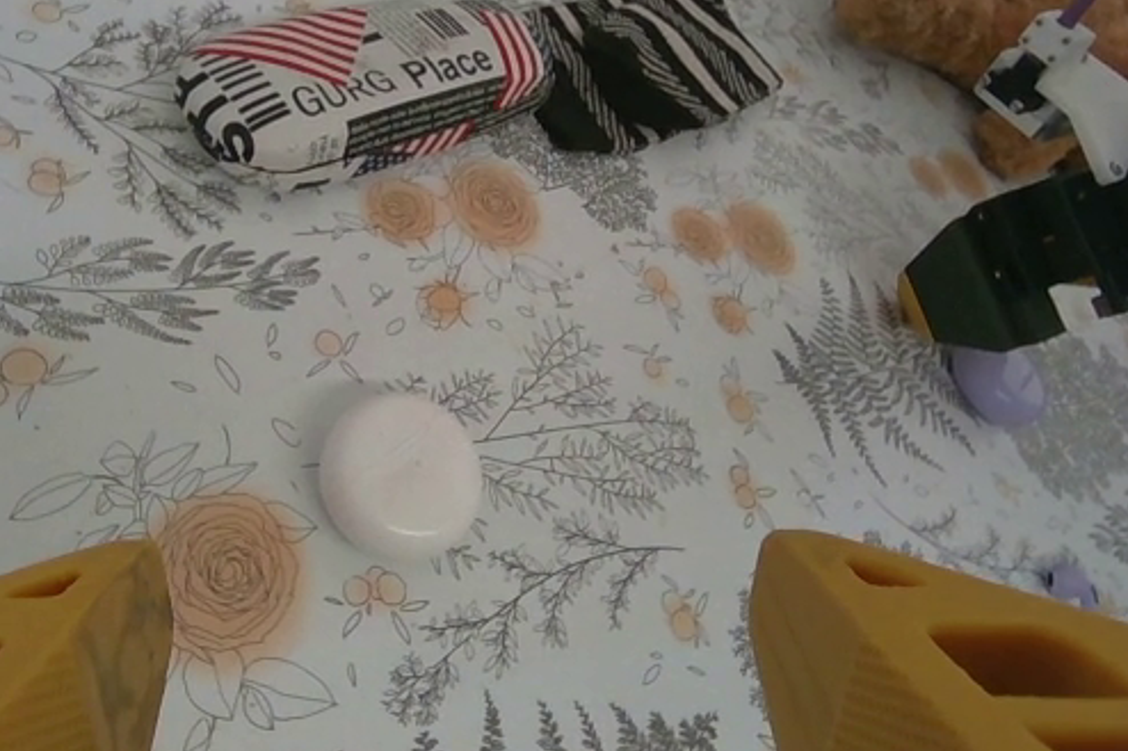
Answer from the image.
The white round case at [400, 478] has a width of 0.049 metres.
